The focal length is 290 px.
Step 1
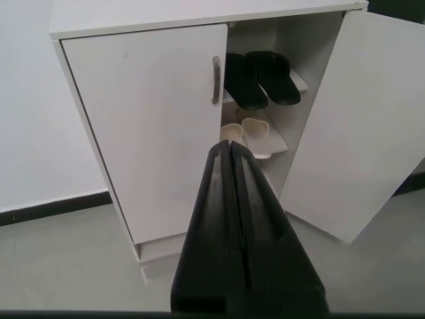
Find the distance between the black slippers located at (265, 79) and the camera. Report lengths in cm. About 70.0 cm.
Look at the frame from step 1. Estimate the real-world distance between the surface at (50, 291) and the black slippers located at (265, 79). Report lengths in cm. About 90.7 cm.
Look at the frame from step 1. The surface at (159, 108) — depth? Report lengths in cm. About 52.1 cm.
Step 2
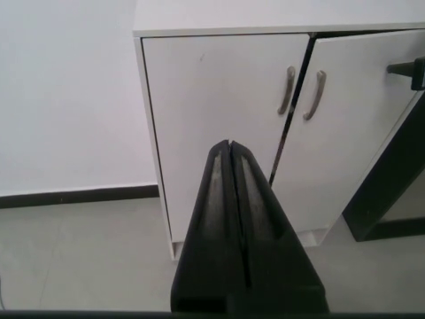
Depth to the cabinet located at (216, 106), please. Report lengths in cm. About 50.3 cm.
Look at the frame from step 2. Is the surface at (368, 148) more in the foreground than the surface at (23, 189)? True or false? True.
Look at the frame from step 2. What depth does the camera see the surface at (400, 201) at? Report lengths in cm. About 92.2 cm.
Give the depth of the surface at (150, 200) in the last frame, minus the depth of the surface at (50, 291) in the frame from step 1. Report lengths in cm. 23.0 cm.
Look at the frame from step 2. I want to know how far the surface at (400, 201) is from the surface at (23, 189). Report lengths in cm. About 126.7 cm.
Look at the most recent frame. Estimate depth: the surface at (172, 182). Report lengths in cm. About 64.2 cm.
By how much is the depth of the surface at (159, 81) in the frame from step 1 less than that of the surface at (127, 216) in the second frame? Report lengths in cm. 60.2 cm.
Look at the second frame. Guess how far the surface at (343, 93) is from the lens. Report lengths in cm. About 52.7 cm.
